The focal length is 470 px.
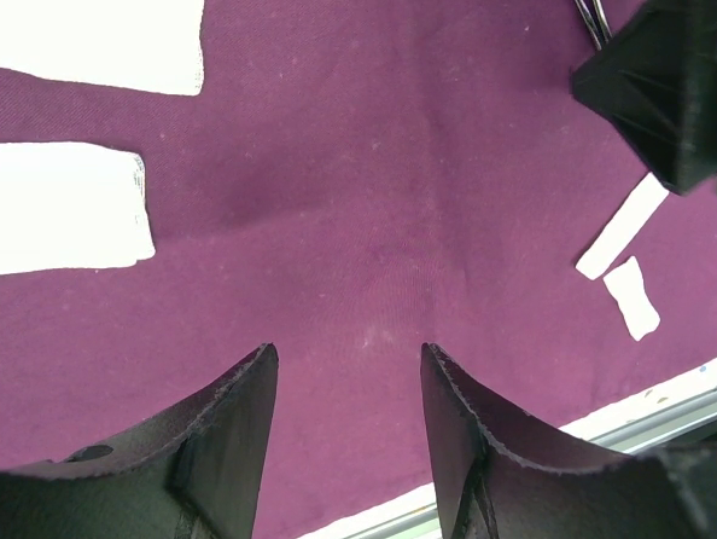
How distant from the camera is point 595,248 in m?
0.27

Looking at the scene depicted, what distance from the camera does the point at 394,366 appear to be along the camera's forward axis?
263 millimetres

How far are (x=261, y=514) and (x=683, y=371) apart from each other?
1.103 feet

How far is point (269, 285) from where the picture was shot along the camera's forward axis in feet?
0.70

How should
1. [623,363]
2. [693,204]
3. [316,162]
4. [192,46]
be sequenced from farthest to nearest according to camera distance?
1. [623,363]
2. [693,204]
3. [316,162]
4. [192,46]

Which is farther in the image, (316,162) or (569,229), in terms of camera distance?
(569,229)

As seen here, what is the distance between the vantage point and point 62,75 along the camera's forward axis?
0.15m

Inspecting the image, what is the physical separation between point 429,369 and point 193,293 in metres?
0.12

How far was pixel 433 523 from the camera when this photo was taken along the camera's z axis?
36.1 cm

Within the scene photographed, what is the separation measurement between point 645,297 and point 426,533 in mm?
240

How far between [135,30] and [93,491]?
6.03 inches

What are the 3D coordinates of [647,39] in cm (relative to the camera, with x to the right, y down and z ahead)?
(9.9, -7.9, 15.6)

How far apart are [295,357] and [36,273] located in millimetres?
115

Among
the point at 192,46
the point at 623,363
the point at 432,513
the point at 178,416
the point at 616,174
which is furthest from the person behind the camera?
the point at 432,513

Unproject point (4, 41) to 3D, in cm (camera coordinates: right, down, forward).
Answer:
(-10.7, -6.9, 14.6)

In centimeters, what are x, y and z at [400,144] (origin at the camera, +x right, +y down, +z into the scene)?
(1.8, -5.4, 20.2)

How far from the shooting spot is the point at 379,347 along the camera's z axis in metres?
0.25

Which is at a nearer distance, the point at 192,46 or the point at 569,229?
the point at 192,46

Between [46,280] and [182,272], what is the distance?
50 mm

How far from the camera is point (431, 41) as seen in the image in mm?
185

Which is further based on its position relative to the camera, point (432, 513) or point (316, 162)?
point (432, 513)

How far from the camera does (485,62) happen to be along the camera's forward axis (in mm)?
196

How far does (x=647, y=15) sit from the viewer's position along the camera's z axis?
147 mm
